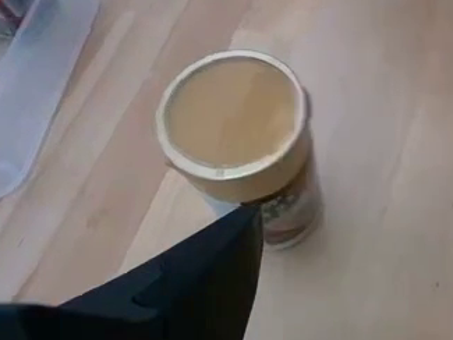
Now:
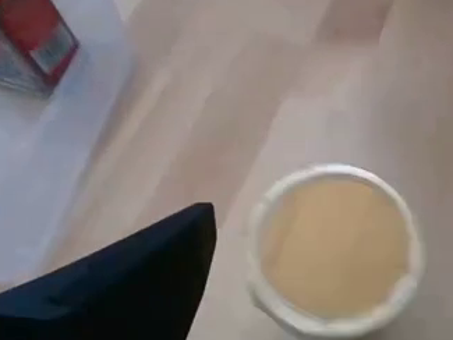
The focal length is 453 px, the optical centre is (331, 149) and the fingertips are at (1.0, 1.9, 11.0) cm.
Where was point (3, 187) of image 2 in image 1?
out of view
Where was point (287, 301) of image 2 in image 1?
[186, 155]
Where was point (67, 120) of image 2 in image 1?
[39, 61]
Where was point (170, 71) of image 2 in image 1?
[133, 14]
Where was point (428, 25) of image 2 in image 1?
out of view
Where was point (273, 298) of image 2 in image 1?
[177, 154]
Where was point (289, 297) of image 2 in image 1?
[191, 154]
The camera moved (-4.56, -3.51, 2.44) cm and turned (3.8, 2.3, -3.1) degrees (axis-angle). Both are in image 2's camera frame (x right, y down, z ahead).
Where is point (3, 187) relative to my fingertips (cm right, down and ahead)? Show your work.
Match in image 1: out of view, so can't triangulate
Depth ≈ 27.2 cm
Right of the camera ≈ -20.0 cm
Down from the camera ≈ 2.3 cm
From the fingertips = (right, down, depth) − fingertips = (-20.0, 2.3, 27.2) − (1.0, 1.9, 11.0) = (-21.0, 0.4, 16.2) cm
Between the fingers? no
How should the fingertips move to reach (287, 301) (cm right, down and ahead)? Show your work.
Match in image 1: (186, 155)
Lens distortion: small
Corrected for the turn = (186, 155) rotated by (-3.8, -2.3, 3.1) degrees = (164, 177)
Shift in y = 177 − 301 = -124 px
Pixels from centre = 177 − 149 = 28 px
Depth = (focal length × move down − pixels from centre × move ahead) / shift = (453 × (-3.51) − 28 × 2.44) / (-124) = (-1590.03 − 68.32) / (-124) = -1658.35 / (-124) = 13.4 cm
Right of the camera = (x − centre x) × depth / focal length = (287 − 331) × 13.4 / 453 = -1.3 cm
Down from the camera = (y − centre y) × depth / focal length = (301 − 149) × 13.4 / 453 = 4.5 cm
From the fingertips = (right, down, depth) − fingertips = (-1.3, 4.5, 13.4) − (1.0, 1.9, 11.0) = (-2.3, 2.6, 2.4) cm
Between the fingers? no
